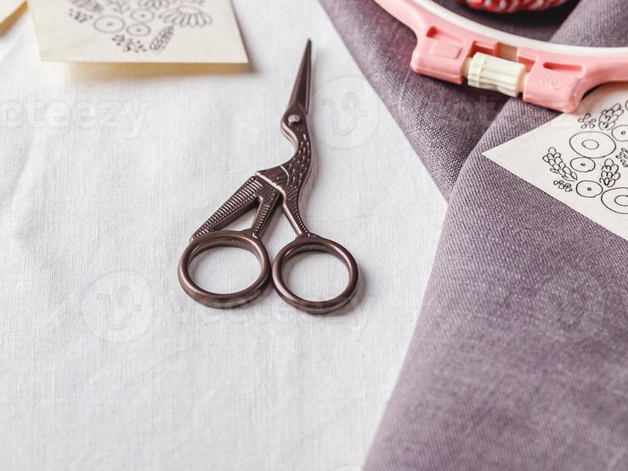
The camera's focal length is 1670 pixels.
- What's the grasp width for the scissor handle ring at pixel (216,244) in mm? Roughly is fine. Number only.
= 18
